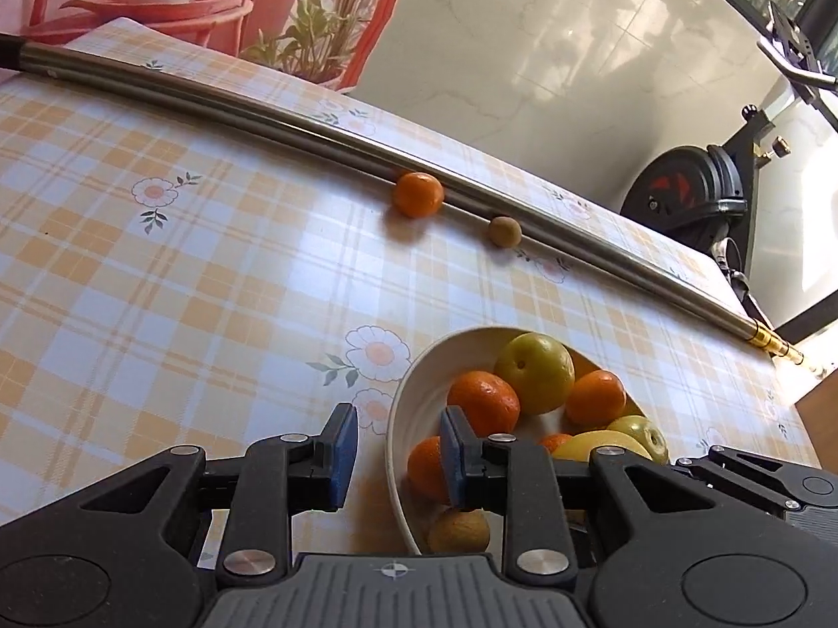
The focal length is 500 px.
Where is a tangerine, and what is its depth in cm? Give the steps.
Pixel: (484, 396)
Edge pixels: (460, 376), (512, 429)
Size in pixels = √((512 − 460)² + (429 − 376)²) = 74 px
Real size ≈ 3.8 cm
Depth = focal length × real size / size in pixels = 500 × 3.8 / 74 = 25.7 cm
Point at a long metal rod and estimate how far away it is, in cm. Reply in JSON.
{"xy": [163, 90], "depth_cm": 34.2}
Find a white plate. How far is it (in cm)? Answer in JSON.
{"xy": [418, 405], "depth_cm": 24.4}
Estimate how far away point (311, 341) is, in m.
0.263
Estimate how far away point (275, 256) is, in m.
0.295
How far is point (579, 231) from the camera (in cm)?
42.8
